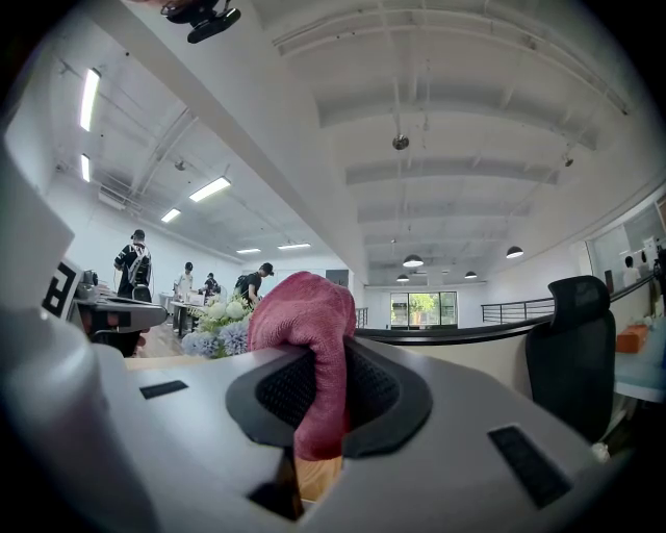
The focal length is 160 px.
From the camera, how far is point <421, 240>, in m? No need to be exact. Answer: ~4.9 m
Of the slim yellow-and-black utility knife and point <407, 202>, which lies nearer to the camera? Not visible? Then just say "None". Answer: None
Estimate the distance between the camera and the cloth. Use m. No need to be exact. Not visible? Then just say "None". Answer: ~0.1 m
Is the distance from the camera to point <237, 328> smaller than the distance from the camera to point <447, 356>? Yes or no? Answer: yes
